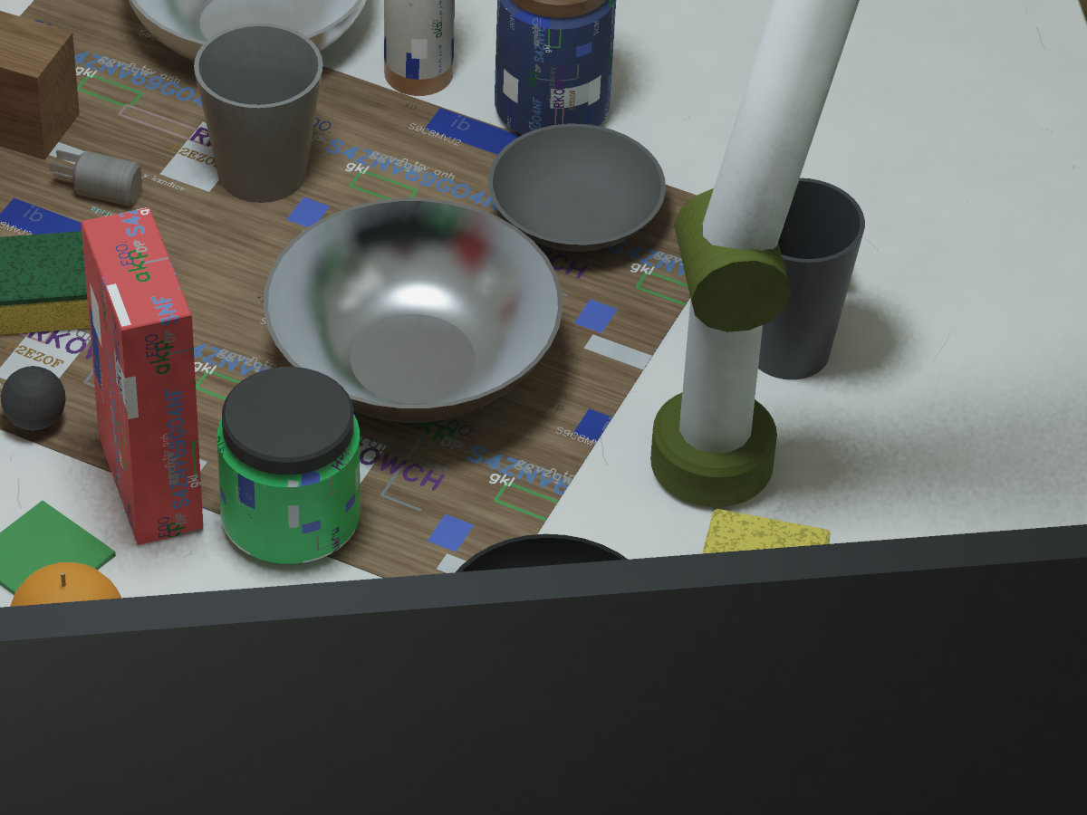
The 3D distance between the bowl at (414, 306) and the jar at (289, 465) comes to 0.24 m.
The distance between the lens and the jar at (289, 465) is 2.10 m.
A straight line from the surface at (790, 317) to the cup at (812, 279) would be 0.04 m long.
The distance between the lens and the bowl at (414, 306) is 2.31 m.
The camera depth at the cup at (812, 279) is 2.21 m.
Of the two, the surface at (386, 623) and the surface at (790, 317), the one nearest the camera is the surface at (386, 623).
The surface at (812, 542) appears at a camera distance of 2.14 m.
